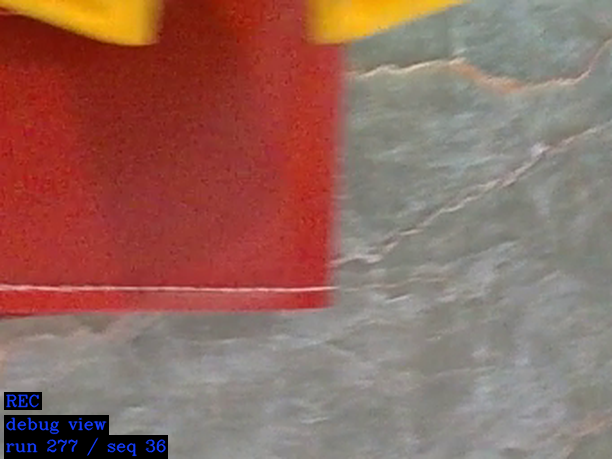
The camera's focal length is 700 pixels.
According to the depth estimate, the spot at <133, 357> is 4.8 inches from the camera.
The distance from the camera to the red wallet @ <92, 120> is 3.6 inches.
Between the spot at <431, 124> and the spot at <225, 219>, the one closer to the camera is the spot at <225, 219>.
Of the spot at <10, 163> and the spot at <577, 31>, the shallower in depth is the spot at <10, 163>.
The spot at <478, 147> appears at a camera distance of 6.2 inches.
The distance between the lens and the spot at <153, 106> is 3.7 inches.
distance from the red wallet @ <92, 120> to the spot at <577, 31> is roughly 4.8 inches
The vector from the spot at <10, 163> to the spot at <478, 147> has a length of 4.0 inches.
